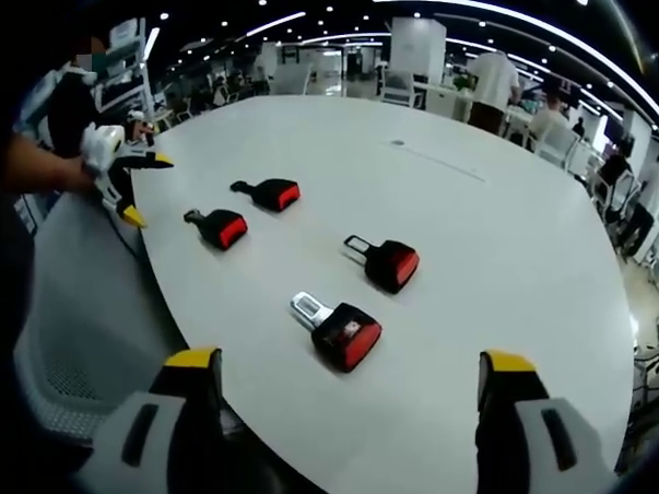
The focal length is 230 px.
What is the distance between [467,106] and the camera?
7.677ft

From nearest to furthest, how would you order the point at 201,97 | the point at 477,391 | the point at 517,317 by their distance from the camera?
the point at 477,391 → the point at 517,317 → the point at 201,97

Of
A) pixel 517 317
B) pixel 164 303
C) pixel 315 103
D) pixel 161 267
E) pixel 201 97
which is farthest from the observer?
pixel 201 97

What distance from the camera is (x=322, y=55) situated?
3.573 m

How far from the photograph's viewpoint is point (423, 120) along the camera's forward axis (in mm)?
771

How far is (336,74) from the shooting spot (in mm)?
3836

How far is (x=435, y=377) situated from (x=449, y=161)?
496mm

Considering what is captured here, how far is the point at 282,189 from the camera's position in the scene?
335 mm

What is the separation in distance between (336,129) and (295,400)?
691mm

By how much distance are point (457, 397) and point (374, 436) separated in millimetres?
81

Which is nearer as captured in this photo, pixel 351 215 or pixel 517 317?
pixel 517 317

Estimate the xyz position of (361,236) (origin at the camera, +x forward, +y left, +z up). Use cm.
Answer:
(30.0, -4.1, 1.4)

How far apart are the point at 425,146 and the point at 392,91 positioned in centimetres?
333.4

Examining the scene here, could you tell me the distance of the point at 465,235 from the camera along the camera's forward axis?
0.967 ft

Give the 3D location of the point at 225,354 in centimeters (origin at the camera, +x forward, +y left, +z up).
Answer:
(19.2, 10.2, -10.4)

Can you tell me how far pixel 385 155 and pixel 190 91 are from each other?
5421 mm

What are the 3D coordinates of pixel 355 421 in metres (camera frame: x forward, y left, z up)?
(0.147, -0.020, -0.141)

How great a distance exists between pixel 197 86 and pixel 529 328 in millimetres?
5859

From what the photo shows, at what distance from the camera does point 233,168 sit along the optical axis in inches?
18.91

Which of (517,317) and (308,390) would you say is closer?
(308,390)

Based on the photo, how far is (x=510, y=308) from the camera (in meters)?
0.204

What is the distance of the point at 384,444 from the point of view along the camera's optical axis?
130 millimetres

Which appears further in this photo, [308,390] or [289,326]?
[289,326]
